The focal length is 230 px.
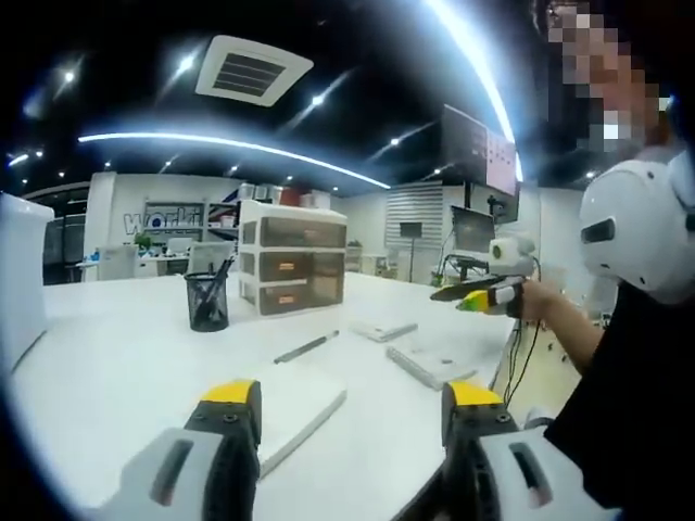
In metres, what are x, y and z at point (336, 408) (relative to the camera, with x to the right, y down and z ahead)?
(-0.016, 0.130, 0.197)

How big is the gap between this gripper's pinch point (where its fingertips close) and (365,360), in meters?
0.193

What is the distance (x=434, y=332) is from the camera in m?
0.417

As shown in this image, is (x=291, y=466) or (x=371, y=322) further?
(x=371, y=322)

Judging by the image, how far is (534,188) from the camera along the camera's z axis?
11.085 feet

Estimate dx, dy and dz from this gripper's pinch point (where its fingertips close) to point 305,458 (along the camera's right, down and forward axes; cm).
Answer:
(-3.3, 8.8, 0.6)

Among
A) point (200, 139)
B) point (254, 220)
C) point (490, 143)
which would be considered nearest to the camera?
point (254, 220)

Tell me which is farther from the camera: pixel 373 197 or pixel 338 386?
pixel 373 197

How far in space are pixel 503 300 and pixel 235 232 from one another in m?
5.230

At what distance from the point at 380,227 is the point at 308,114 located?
140.05 inches

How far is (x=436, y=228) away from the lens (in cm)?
502.5

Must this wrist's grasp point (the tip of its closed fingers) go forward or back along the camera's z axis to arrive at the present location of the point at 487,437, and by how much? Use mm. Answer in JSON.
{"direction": "back", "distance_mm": 71}

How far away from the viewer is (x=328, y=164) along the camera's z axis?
4312 mm

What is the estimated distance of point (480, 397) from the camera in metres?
0.081

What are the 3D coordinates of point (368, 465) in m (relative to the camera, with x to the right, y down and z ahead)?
(0.012, 0.141, 0.127)

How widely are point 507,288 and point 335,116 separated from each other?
335.7cm

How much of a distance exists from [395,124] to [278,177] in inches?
134.16

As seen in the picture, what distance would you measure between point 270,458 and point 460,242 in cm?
104.5

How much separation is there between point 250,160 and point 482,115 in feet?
14.104

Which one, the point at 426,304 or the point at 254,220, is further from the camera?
the point at 426,304

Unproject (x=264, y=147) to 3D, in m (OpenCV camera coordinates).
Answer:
(-1.509, -2.205, 3.279)

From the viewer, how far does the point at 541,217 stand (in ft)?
11.088

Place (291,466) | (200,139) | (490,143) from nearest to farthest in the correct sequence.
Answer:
(291,466), (490,143), (200,139)

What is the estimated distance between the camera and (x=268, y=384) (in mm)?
204

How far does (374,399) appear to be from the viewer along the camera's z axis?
21.5 cm

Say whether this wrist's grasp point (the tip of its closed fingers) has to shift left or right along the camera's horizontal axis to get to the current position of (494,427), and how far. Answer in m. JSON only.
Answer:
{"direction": "right", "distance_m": 0.055}

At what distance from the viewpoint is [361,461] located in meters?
0.131
